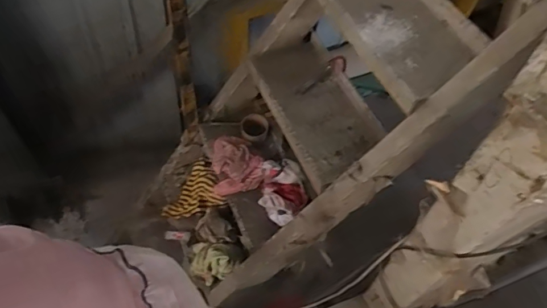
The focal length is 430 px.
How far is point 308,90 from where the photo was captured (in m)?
1.166

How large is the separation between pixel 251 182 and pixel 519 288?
5.003ft

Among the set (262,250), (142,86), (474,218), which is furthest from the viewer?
(142,86)

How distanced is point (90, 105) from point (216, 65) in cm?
67.7

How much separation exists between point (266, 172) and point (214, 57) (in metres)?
1.219

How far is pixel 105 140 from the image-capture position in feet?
7.505

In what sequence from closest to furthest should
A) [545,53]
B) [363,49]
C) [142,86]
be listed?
[545,53] → [363,49] → [142,86]

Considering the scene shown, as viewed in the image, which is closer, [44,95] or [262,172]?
[262,172]

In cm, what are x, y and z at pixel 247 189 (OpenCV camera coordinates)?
(-7.7, 10.3, 124.1)

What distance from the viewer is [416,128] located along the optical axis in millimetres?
908

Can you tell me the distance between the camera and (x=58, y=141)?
5.760 feet

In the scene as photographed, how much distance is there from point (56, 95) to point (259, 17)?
103.5 cm

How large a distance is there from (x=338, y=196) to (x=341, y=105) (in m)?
0.254

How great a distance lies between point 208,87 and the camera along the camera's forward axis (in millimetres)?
2399

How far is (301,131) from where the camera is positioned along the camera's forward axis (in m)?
1.073

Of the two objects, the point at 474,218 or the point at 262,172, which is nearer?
the point at 474,218

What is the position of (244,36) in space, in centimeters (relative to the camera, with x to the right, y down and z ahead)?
(-14.9, -59.0, 217.6)

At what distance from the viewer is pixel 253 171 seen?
4.117 feet

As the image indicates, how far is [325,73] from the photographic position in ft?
3.925

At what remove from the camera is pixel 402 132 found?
91.5cm

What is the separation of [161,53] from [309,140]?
1.182 metres

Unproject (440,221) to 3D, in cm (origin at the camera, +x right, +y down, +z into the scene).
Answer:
(28.9, 11.9, 78.3)

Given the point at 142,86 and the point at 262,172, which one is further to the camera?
the point at 142,86
